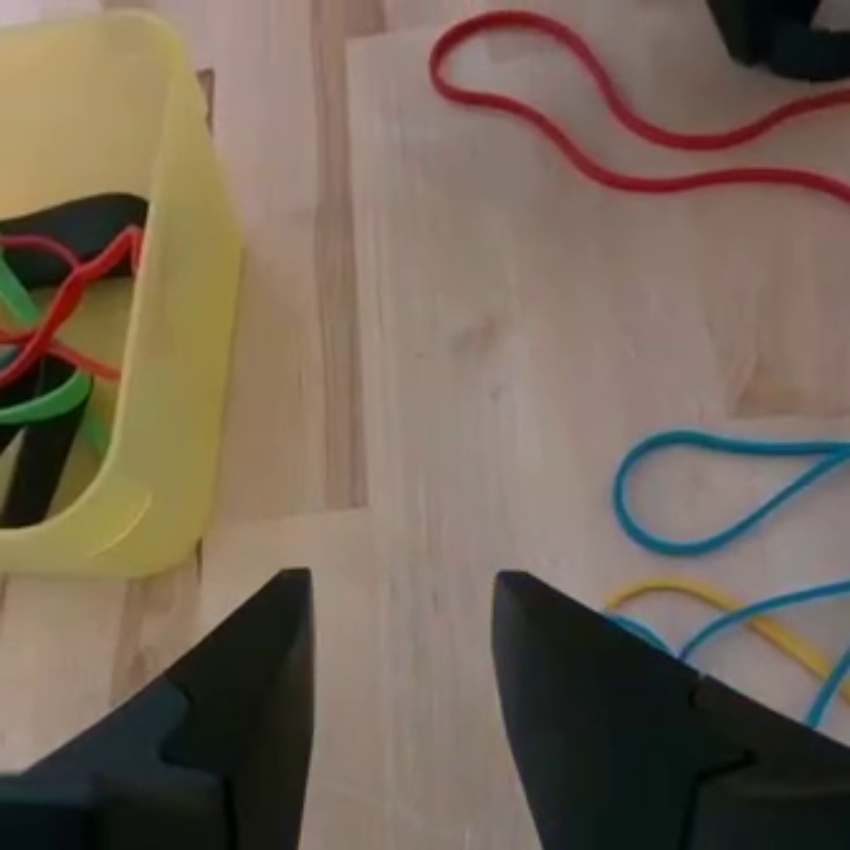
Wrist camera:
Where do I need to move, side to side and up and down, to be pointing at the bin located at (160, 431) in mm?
46 millimetres left and 3 millimetres up to line up with the bin located at (160, 431).
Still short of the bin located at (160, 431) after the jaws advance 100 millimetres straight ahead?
No.
